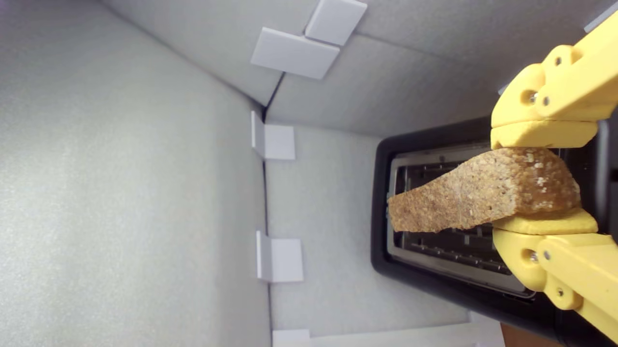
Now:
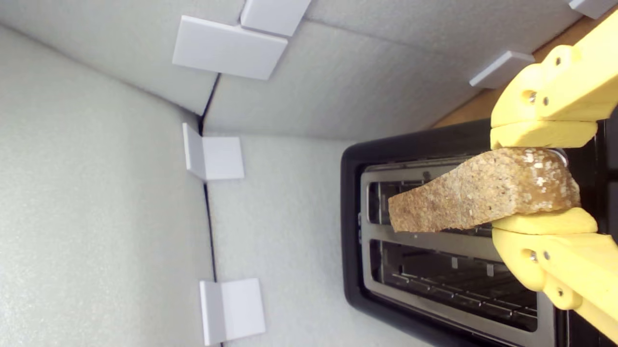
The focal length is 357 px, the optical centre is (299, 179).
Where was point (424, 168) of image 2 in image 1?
[443, 154]
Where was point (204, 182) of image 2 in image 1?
[263, 160]
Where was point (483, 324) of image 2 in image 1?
[475, 273]
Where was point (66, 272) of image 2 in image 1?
[176, 201]
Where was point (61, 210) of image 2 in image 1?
[173, 160]
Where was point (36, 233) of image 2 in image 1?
[159, 172]
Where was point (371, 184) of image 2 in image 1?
[399, 168]
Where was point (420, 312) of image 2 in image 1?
[430, 270]
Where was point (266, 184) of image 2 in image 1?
[312, 167]
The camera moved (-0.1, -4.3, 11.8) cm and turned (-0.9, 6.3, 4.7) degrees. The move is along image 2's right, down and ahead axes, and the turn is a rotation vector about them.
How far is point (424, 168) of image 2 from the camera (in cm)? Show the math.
Match in image 1: (443, 154)
Lens distortion: small
With the camera's turn undone = (443, 154) rotated by (0.9, -6.3, -4.7) degrees = (397, 140)
Disparity in y = 140 - 168 = -28 px
Pixels from centre = 140 - 179 = -39 px
Depth = (focal length * move down - pixels from centre * move ahead) / disparity = (357 * (-4.3) - (-39) * 11.8) / (-28) = (-1535.1 - (-460.2)) / (-28) = -1074.9 / (-28) = 38.4 cm
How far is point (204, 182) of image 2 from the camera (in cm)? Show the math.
Match in image 1: (263, 160)
Lens distortion: small
With the camera's turn undone = (263, 160) rotated by (0.9, -6.3, -4.7) degrees = (221, 159)
Disparity in y = 159 - 182 = -23 px
Pixels from centre = 159 - 179 = -20 px
Depth = (focal length * move down - pixels from centre * move ahead) / disparity = (357 * (-4.3) - (-20) * 11.8) / (-23) = (-1535.1 - (-236)) / (-23) = -1299.1 / (-23) = 56.5 cm
